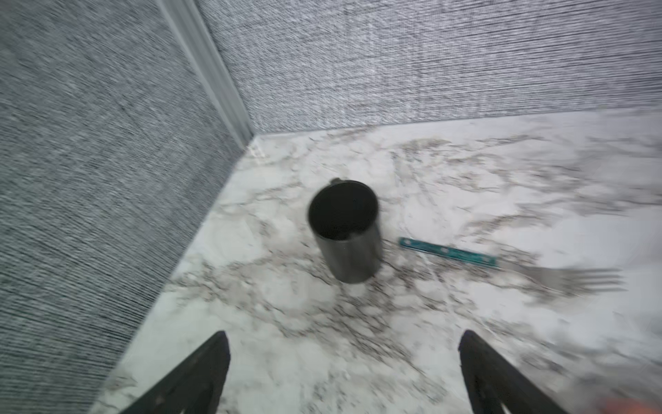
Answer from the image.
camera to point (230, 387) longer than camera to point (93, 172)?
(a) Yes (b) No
(b) No
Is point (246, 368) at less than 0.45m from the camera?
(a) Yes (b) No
(a) Yes
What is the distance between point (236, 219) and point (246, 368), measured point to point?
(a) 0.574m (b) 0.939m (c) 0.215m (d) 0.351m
(c) 0.215m
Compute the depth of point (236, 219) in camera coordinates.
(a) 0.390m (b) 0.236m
(a) 0.390m
